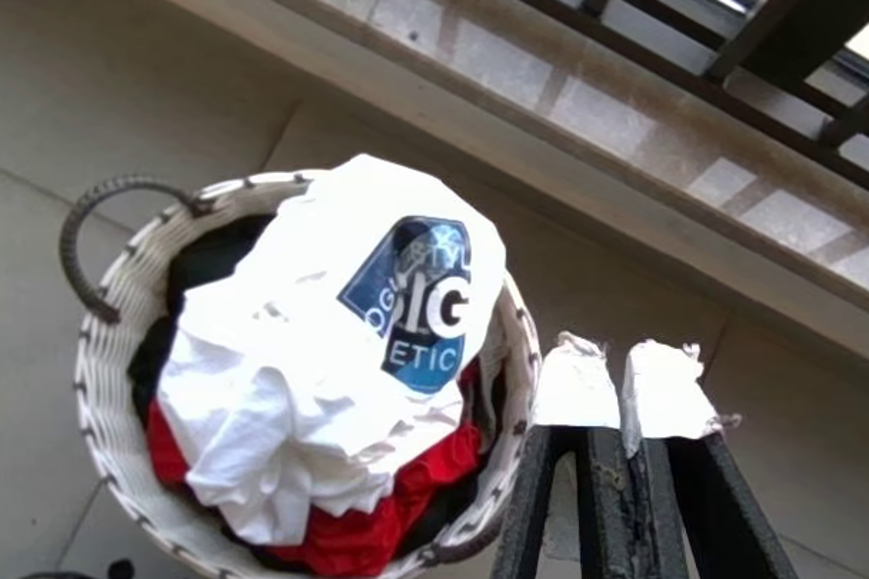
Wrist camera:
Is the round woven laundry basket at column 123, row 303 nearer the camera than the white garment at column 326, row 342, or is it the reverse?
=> The white garment.
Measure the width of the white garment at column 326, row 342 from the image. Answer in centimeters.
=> 21.1 cm.
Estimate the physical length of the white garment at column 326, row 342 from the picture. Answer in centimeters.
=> 30.9 cm.
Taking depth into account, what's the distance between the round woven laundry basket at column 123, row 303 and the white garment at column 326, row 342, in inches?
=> 9.8 in.
